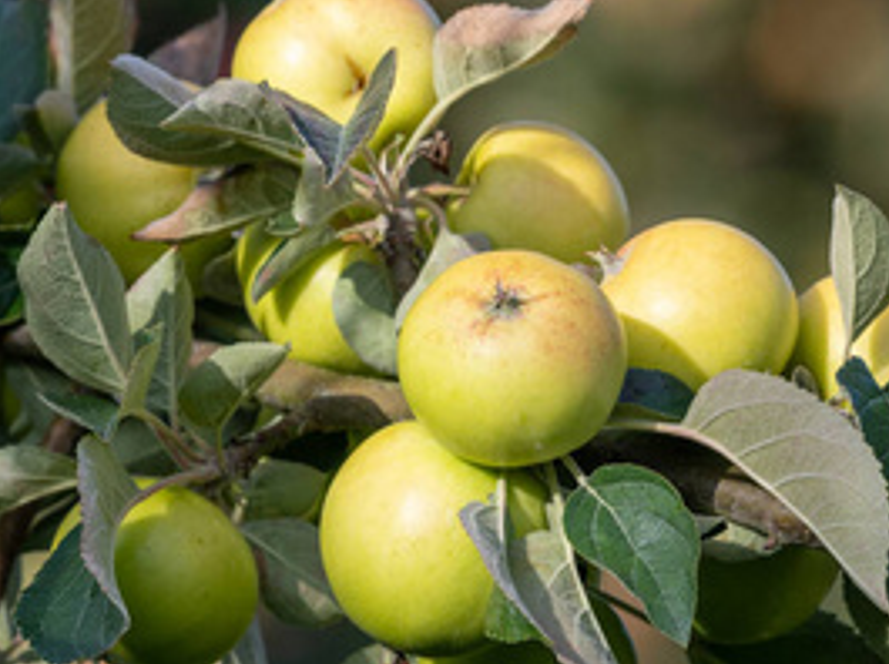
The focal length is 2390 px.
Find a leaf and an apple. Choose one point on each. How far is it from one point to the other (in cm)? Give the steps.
Leaf: at (555, 605), depth ~ 58.5 cm
Apple: at (414, 538), depth ~ 60.4 cm
Offset across the image ~ 3.8 cm
Depth offset = 60.4 - 58.5 = 1.9 cm
Total distance = sqrt(offset across the image**2 + depth offset**2) = sqrt(3.8**2 + 1.9**2) = 4.2 cm
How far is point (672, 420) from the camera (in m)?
0.622
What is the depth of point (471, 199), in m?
0.691
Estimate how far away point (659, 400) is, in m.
0.626
